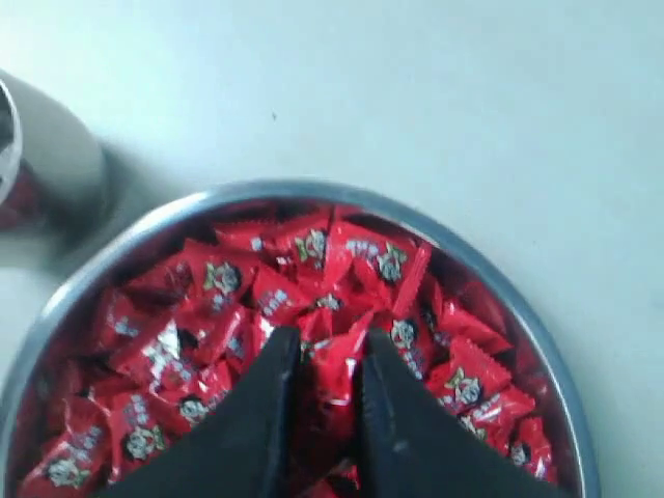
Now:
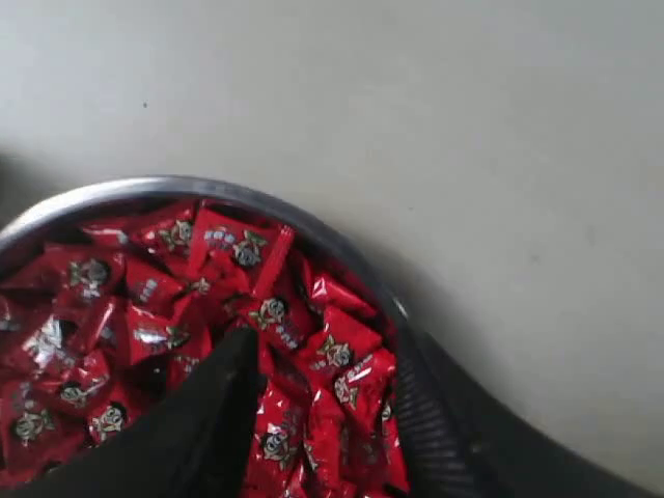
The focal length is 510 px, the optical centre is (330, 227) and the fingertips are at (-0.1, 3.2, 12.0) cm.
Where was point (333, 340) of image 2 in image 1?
[463, 373]
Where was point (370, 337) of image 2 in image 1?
[500, 374]
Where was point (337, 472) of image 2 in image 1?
out of view
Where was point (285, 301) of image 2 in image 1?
[415, 326]
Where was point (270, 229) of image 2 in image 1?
[409, 245]
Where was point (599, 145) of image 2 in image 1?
out of view
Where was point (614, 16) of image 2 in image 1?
out of view
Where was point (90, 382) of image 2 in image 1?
[211, 397]
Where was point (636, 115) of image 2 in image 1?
out of view
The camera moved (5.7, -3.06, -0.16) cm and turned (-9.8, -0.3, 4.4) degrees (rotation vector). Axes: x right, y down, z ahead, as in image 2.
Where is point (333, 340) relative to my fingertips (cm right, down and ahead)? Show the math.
Match in image 1: (463, 373)
Lens distortion: small
With the camera's turn undone = (463, 373) rotated by (9.8, 0.3, -4.4) degrees = (469, 272)
Disparity in x = 469 − 333 = 136 px
Pixels from centre = 469 − 330 = 139 px
Depth = (focal length × move right − pixels from centre × move ahead) / disparity = (510 × 5.7 − 139 × (-0.16)) / 136 = (2907 − (-22.24)) / 136 = 2929.24 / 136 = 21.5 cm
Right of the camera = (x − centre x) × depth / focal length = (333 − 330) × 21.5 / 510 = 0.1 cm
Down from the camera = (y − centre y) × depth / focal length = (340 − 227) × 21.5 / 510 = 4.8 cm
Offset = (right, down, depth) − fingertips = (0.1, 4.8, 21.5) − (-0.1, 3.2, 12.0) = (0.2, 1.6, 9.5) cm
Between the fingers? no
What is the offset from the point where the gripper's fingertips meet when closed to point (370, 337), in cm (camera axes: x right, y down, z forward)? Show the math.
Match in image 1: (500, 374)
Lens distortion: small
With the camera's turn undone = (500, 374) rotated by (9.8, 0.3, -4.4) degrees = (505, 270)
Disparity in x = 505 − 370 = 135 px
Pixels from centre = 505 − 330 = 175 px
Depth = (focal length × move right − pixels from centre × move ahead) / disparity = (510 × 5.7 − 175 × (-0.16)) / 135 = (2907 − (-28)) / 135 = 2935 / 135 = 21.7 cm
Right of the camera = (x − centre x) × depth / focal length = (370 − 330) × 21.7 / 510 = 1.7 cm
Down from the camera = (y − centre y) × depth / focal length = (337 − 227) × 21.7 / 510 = 4.7 cm
Offset = (right, down, depth) − fingertips = (1.7, 4.7, 21.7) − (-0.1, 3.2, 12.0) = (1.8, 1.5, 9.7) cm
Between the fingers? no
